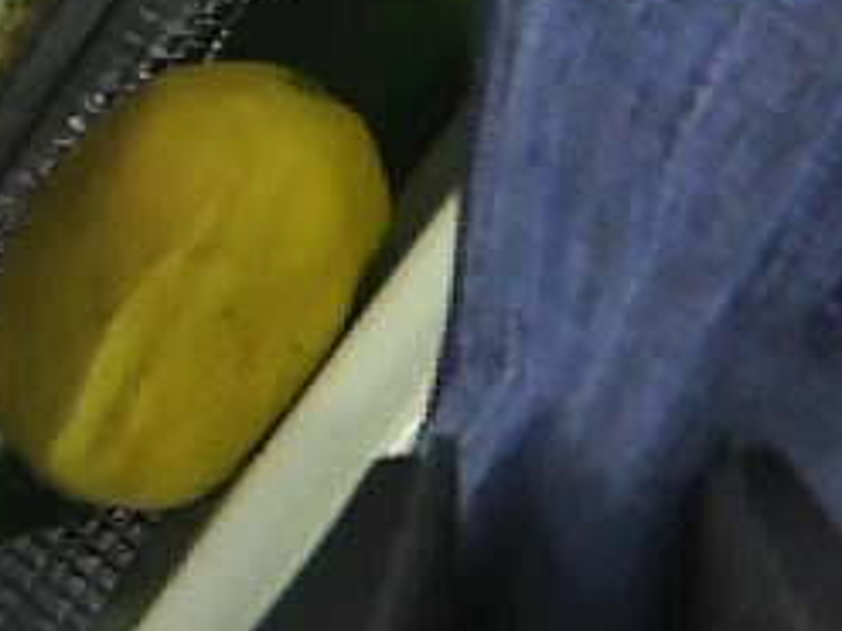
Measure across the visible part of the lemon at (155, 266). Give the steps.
Physical span ≈ 4.0 cm
Endpoints: (45, 189), (308, 373)
Span in the image = sqrt((308 - 45)^2 + (373 - 189)^2) = 321 px
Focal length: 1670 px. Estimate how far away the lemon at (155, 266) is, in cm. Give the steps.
Distance from the camera = focal length * physical span / span in the image = 1670 * 4.0 / 321 = 20.8 cm
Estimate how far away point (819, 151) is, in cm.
11.2
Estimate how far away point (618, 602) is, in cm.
11.2
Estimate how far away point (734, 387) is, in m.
0.11
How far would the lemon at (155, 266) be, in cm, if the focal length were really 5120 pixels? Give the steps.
Distance from the camera = focal length * physical span / span in the image = 5120 * 4.0 / 321 = 63.8 cm
